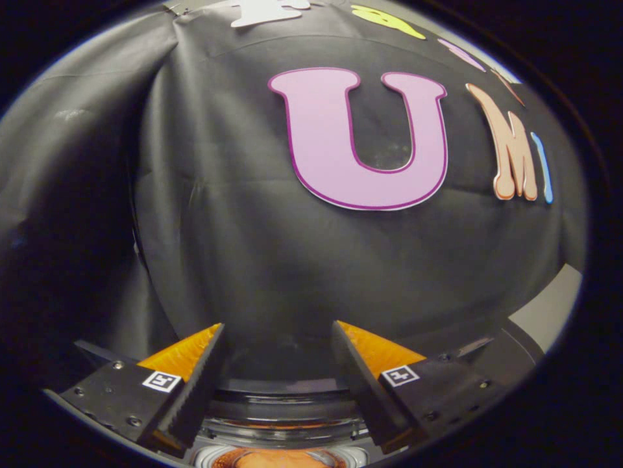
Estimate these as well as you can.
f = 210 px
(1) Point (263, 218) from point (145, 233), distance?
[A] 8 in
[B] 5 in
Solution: A
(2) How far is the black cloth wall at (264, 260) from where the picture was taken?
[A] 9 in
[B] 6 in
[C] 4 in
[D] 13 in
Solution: D
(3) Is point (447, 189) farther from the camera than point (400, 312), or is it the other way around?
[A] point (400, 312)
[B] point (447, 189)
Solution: A
